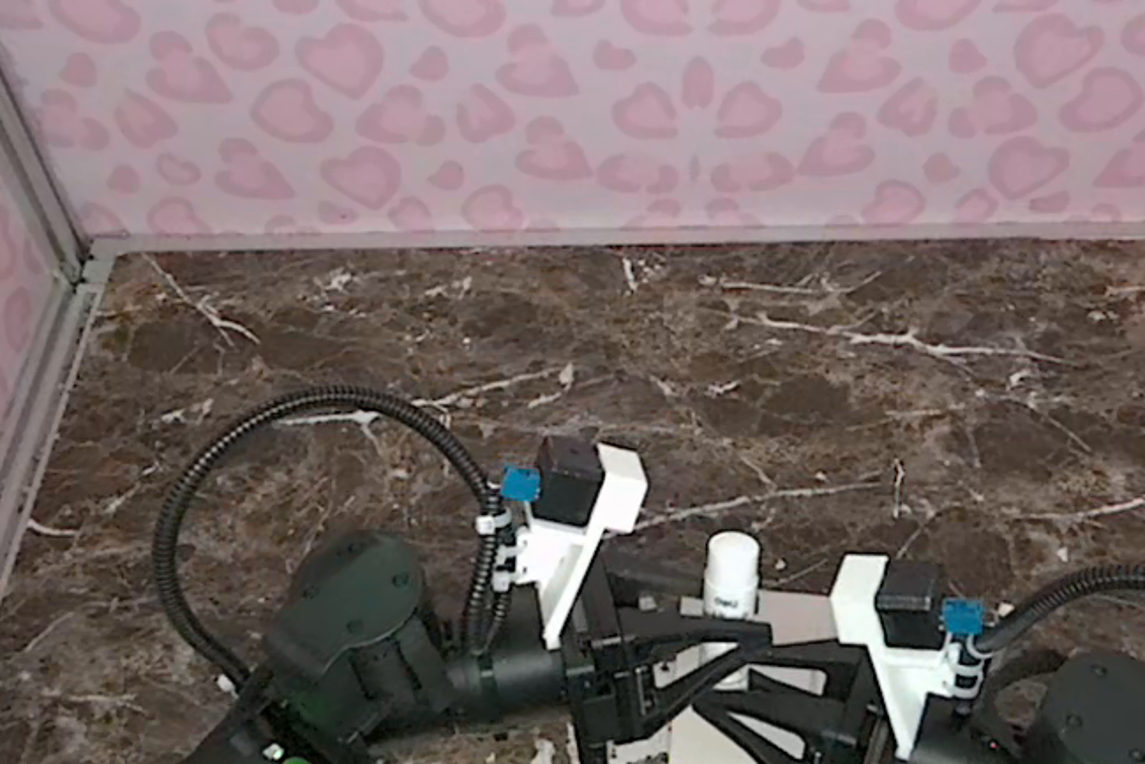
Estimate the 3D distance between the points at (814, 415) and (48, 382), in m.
0.673
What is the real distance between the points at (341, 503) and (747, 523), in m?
0.323
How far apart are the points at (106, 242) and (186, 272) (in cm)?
11.2
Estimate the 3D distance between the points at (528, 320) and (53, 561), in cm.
43.2
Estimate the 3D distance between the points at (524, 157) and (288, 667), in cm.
72.2
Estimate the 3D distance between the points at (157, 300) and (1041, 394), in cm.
78.6
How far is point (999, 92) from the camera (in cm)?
115.6
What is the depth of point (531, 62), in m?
1.123
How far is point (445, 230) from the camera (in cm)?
126.2
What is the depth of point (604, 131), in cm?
118.0
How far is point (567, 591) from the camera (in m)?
0.599
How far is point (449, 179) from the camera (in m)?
1.221
